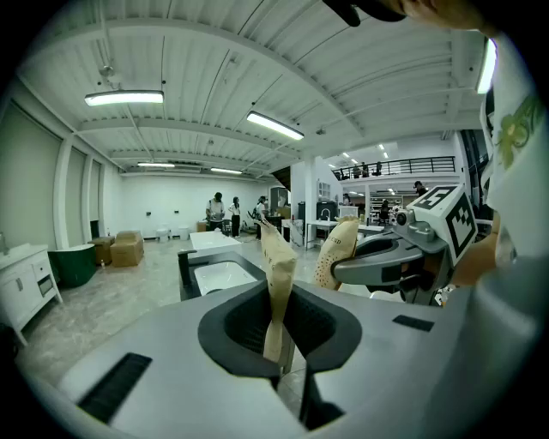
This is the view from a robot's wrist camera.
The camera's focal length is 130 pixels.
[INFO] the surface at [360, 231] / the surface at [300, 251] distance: 5.5 feet
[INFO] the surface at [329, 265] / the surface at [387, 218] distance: 15.1 feet
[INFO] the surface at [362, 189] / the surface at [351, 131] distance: 6.9 feet
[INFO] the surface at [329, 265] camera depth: 0.5 feet
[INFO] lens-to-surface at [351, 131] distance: 8.3 feet
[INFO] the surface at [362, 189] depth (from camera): 12.8 feet
